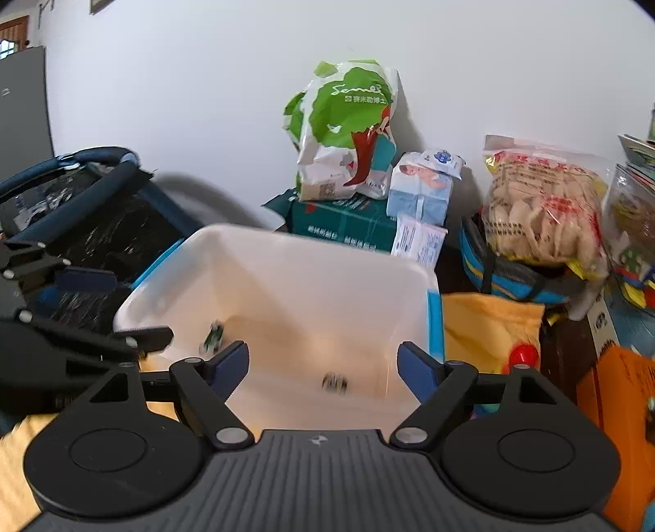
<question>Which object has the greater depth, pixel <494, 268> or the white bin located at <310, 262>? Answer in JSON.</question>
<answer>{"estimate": "pixel <494, 268>"}</answer>
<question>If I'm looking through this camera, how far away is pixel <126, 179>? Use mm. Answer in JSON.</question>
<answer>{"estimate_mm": 529}</answer>
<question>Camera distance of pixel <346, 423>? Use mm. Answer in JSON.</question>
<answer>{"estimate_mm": 219}</answer>
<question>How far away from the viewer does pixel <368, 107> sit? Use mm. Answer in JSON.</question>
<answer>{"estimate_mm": 474}</answer>
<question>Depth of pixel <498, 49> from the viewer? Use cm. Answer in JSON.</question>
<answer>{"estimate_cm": 38}</answer>
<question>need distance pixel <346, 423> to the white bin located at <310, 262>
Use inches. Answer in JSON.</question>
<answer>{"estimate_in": 7}</answer>
